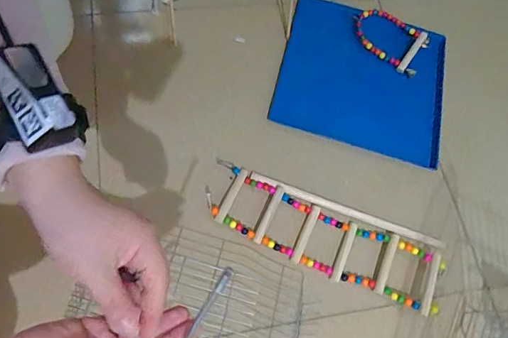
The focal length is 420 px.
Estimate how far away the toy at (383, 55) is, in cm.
84.2
